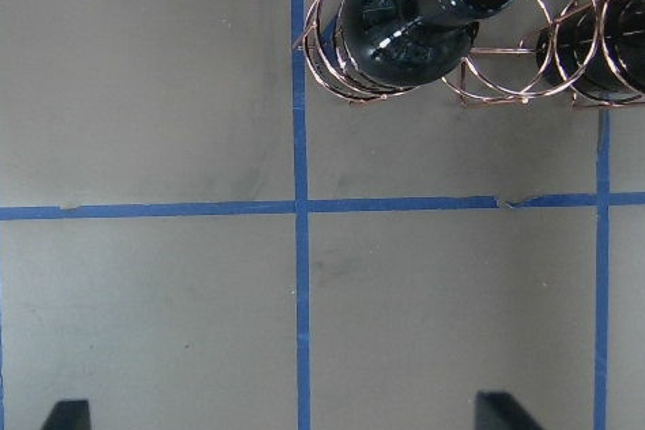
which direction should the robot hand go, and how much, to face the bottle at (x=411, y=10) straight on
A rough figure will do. right 7 cm / up 12 cm
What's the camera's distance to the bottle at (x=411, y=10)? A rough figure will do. 30 cm
